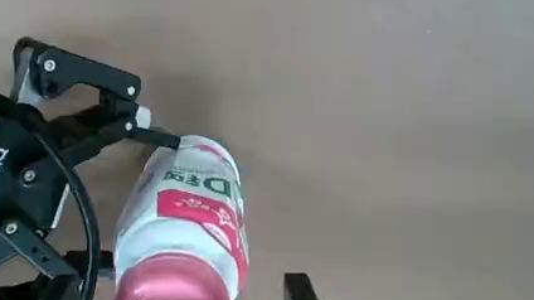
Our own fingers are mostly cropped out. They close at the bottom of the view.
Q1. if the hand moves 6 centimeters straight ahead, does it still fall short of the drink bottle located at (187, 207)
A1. no

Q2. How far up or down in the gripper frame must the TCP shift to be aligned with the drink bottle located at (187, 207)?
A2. up 1.6 centimeters

